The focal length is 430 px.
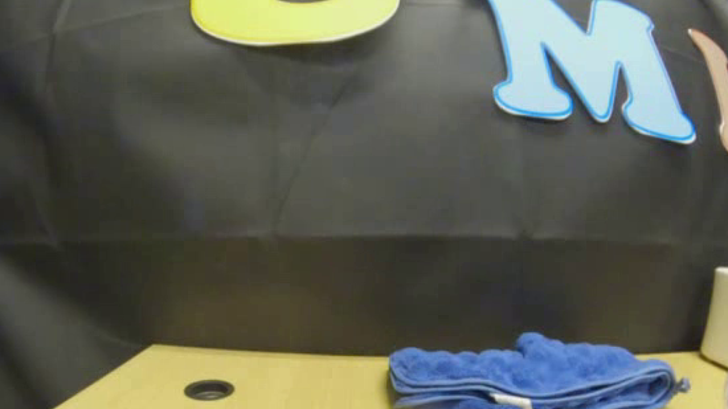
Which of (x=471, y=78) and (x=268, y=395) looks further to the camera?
(x=471, y=78)

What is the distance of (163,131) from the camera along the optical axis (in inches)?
20.63

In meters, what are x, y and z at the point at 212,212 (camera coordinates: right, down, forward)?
(-0.195, 0.007, 0.529)

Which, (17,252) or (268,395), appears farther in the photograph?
(17,252)

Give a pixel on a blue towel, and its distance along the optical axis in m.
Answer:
(527, 384), 0.385 m

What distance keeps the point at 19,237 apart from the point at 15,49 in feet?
1.201

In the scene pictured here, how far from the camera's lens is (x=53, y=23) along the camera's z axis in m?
0.497

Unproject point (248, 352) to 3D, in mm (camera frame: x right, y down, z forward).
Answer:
(-162, 237, 549)

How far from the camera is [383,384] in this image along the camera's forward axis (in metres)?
0.463

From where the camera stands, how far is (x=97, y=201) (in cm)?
50.9

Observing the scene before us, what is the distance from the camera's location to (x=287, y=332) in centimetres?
54.4

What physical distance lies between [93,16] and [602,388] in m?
0.872

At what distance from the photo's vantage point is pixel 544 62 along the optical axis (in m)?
0.574

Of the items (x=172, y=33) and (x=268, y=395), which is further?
(x=172, y=33)

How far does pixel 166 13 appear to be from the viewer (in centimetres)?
53.5

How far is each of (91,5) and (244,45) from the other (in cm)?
27.7

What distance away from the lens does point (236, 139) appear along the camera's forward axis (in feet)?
1.768

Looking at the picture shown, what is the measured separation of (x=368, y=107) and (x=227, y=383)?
0.436m
